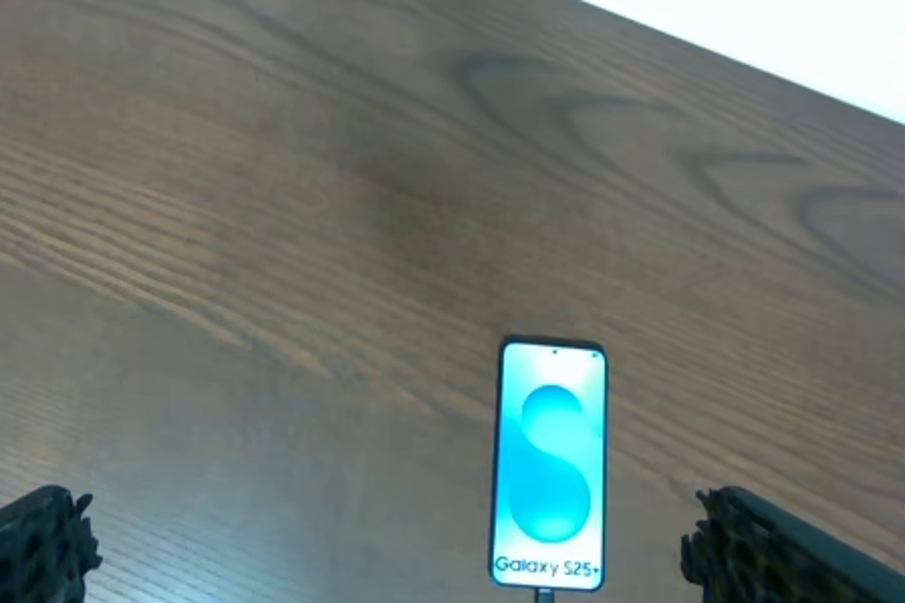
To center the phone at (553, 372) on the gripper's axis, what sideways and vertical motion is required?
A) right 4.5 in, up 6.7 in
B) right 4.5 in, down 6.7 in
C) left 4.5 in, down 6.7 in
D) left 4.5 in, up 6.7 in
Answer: B
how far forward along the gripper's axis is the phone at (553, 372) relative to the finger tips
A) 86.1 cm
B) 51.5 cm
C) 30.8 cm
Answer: C
